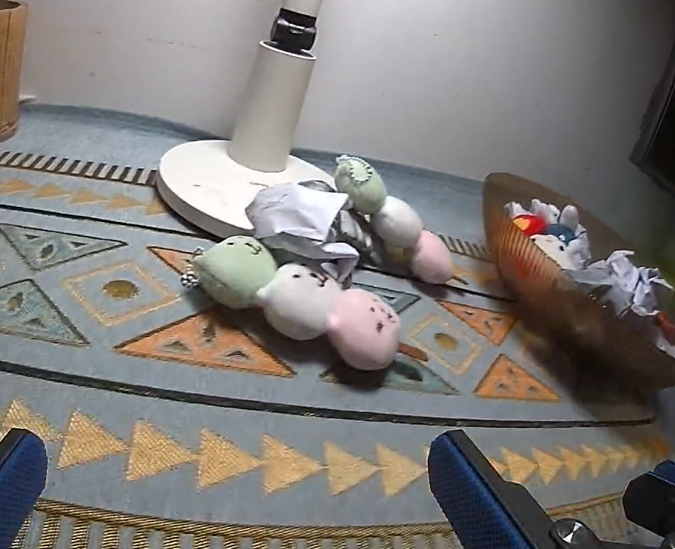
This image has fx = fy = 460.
the depth at the spot at pixel (495, 386) in cm? Roughly is fine.
27 cm
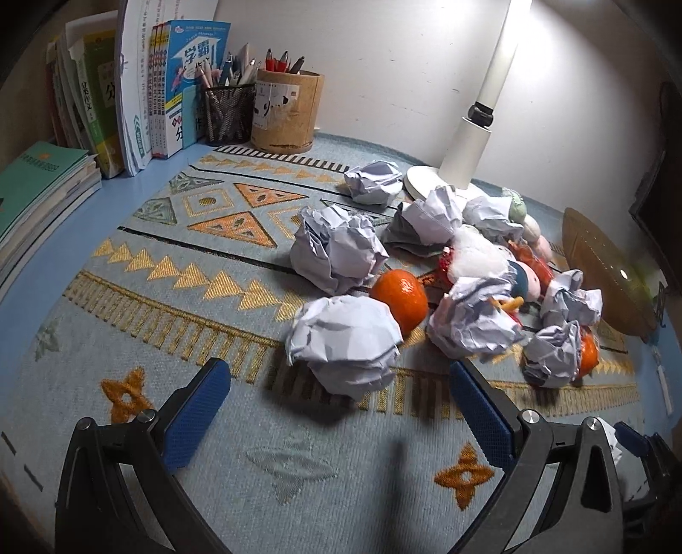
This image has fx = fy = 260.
the depth at the spot at pixel (253, 391) in cm? Roughly is fine.
13 cm
